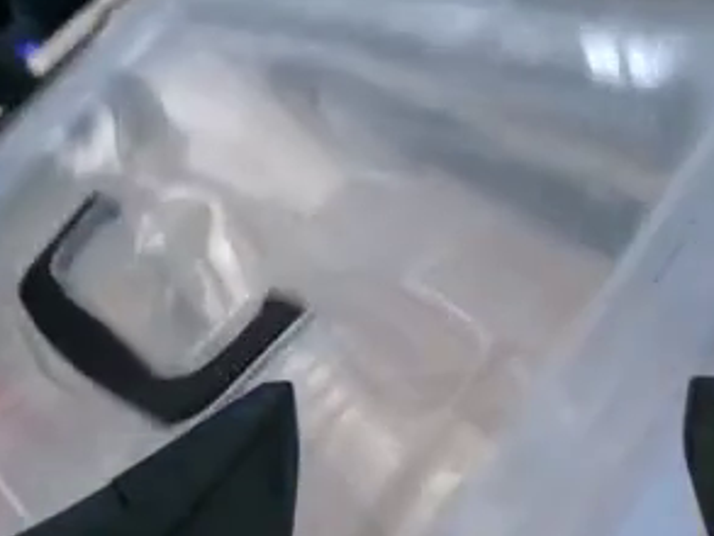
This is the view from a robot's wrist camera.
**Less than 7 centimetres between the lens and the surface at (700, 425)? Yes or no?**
No.

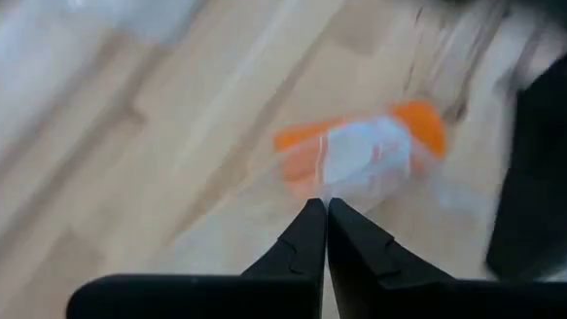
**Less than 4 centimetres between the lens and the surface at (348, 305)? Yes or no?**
No.

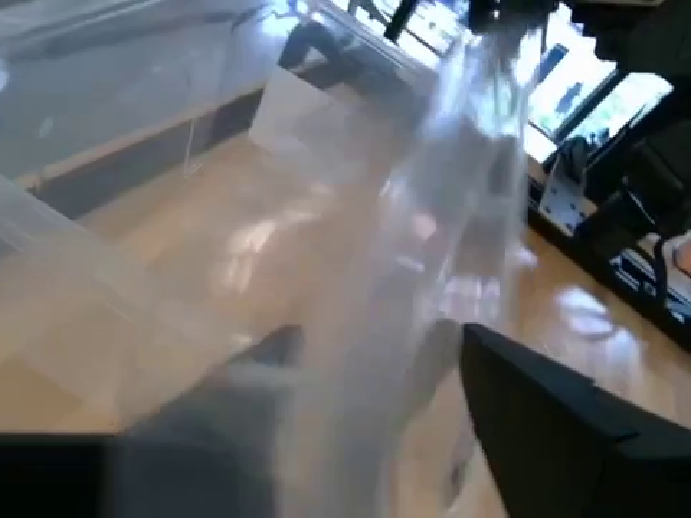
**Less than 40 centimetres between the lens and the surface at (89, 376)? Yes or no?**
Yes.

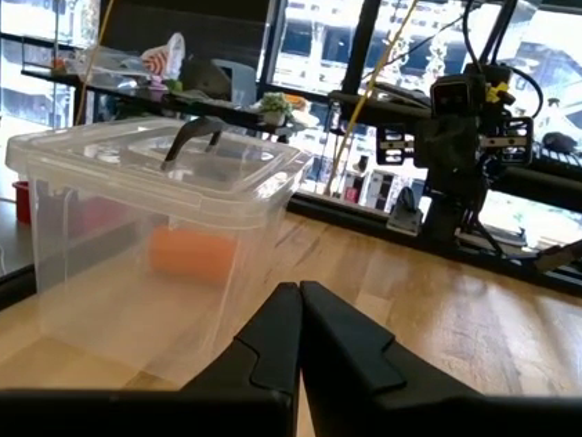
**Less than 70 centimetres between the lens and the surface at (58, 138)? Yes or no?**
Yes.

